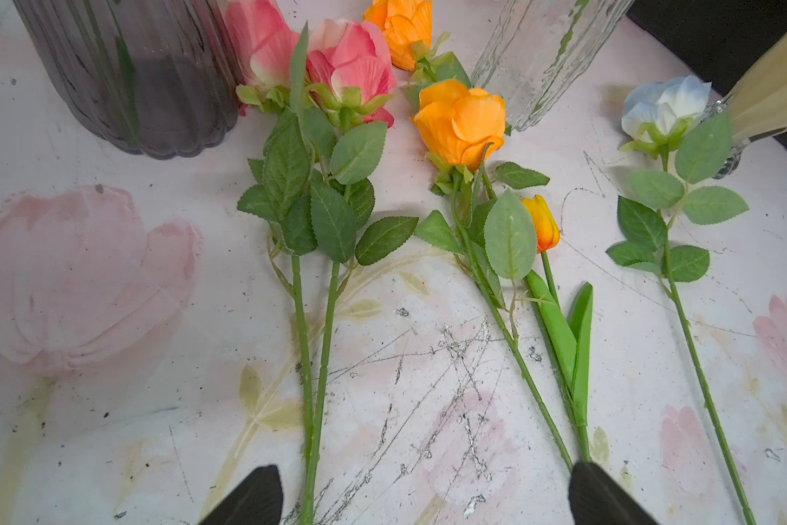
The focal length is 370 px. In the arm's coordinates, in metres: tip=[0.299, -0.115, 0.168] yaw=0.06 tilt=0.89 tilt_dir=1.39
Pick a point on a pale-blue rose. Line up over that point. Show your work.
Pale-blue rose: pixel (663, 107)
Where the gripper would land: (359, 458)
Error right in the picture ≈ 0.266 m
Error up in the picture ≈ 0.286 m
Picture right, in the arm's axes = (cos(yaw), sin(yaw)) = (cos(0.06), sin(0.06)) = (0.998, 0.060)
Picture up, in the arm's axes = (-sin(yaw), cos(yaw)) = (-0.060, 0.998)
Move = error right · picture right + error up · picture up = 0.266 · (0.998, 0.060) + 0.286 · (-0.060, 0.998) = (0.248, 0.301) m
Target = tip + move = (0.299, -0.115) + (0.248, 0.301) = (0.547, 0.186) m
Distance to move = √(0.248² + 0.301²) = 0.390 m
Lined up before moving (within 0.02 m)? 0.390 ≥ 0.02, so no
